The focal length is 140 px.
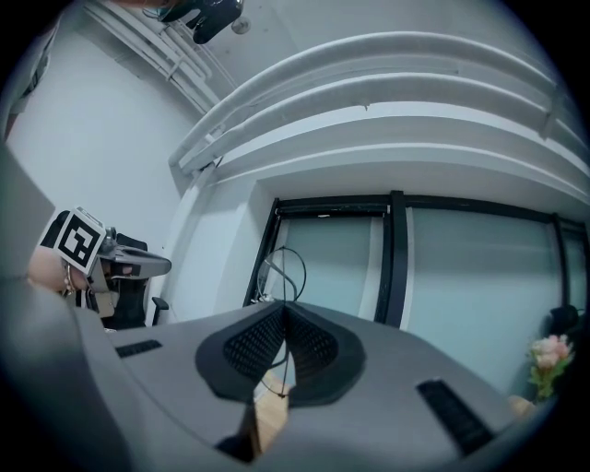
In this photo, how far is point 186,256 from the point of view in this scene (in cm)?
112.6

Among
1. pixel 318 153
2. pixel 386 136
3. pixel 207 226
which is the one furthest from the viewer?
pixel 207 226

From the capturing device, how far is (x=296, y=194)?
1093 millimetres

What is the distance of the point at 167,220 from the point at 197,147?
33.33 inches

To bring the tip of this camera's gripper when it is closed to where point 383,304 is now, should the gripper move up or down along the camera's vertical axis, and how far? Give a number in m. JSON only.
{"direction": "down", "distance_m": 0.305}

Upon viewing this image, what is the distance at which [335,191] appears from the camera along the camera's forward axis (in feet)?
3.047

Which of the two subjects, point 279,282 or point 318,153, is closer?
point 318,153

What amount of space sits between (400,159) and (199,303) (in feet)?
4.848

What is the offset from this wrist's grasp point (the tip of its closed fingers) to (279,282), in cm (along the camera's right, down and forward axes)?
(-6.5, 29.7, 89.2)

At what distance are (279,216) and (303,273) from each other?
1.637 feet

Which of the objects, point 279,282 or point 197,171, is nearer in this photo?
point 279,282

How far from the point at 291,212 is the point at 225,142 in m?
0.758

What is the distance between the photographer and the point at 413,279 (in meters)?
0.601

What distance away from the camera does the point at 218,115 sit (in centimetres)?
68.7

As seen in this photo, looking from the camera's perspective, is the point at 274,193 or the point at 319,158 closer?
the point at 319,158

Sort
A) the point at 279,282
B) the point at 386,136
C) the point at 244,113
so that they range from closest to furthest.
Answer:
the point at 386,136 < the point at 279,282 < the point at 244,113

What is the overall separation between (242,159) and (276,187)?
1.377 ft

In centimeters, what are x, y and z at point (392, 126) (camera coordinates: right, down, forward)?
(56.8, -60.1, 54.8)

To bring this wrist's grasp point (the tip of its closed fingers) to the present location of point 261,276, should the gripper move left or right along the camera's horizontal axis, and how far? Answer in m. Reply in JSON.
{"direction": "left", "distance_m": 0.201}

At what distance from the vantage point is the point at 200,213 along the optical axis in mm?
1288

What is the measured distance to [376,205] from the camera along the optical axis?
78.2cm

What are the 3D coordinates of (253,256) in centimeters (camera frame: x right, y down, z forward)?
(-26.6, 16.0, 101.8)

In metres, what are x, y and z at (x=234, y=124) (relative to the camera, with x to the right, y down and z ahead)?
(-0.747, -1.510, 1.536)

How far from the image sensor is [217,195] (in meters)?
1.260

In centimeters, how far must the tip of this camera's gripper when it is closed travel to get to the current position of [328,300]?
81.3

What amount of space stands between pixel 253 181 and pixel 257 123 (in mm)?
415

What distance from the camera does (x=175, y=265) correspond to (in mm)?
1094
